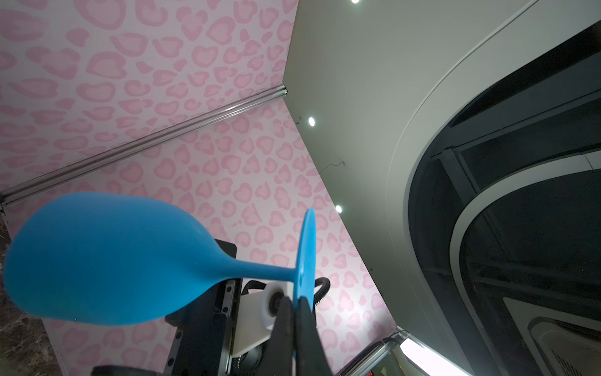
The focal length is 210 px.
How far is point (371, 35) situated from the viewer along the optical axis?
1.57 metres

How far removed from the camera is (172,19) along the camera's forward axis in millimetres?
440

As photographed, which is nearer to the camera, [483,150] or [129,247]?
[129,247]

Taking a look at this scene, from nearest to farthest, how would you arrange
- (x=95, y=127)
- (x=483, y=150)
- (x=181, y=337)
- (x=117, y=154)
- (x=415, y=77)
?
(x=181, y=337) < (x=95, y=127) < (x=117, y=154) < (x=415, y=77) < (x=483, y=150)

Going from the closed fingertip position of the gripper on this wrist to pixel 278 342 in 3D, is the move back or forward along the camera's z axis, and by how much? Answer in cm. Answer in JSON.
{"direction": "back", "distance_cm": 2.9}

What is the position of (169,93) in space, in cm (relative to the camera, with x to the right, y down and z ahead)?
(-36.0, -25.6, 61.2)

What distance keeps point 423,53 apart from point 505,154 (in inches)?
41.74

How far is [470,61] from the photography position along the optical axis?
116.5 centimetres

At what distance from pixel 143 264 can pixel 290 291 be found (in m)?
0.12

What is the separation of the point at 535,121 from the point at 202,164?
1.99 meters

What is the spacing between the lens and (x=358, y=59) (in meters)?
1.75

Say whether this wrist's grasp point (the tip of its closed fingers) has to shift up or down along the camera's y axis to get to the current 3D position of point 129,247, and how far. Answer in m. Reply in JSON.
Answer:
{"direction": "up", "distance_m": 0.021}

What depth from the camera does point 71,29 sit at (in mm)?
368

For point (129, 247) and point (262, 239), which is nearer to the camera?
point (129, 247)

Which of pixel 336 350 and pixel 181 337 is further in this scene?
pixel 336 350

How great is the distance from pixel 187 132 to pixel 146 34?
0.37 m

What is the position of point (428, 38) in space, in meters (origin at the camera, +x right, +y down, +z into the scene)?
(0.820, -0.852, 1.277)

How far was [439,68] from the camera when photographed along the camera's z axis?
1.30m

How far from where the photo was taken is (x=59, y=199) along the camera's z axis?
123 millimetres

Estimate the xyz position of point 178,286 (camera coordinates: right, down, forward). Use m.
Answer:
(-0.064, 0.051, 0.117)

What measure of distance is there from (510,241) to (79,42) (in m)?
2.62

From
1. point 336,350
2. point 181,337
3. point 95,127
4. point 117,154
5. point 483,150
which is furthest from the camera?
point 483,150

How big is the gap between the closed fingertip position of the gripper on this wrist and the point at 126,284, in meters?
0.09

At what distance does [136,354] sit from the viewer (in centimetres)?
65.3

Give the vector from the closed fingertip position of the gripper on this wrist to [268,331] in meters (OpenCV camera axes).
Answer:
(-0.023, 0.072, 0.096)

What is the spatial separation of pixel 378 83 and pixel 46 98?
1.86m

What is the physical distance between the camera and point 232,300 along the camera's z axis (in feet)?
0.73
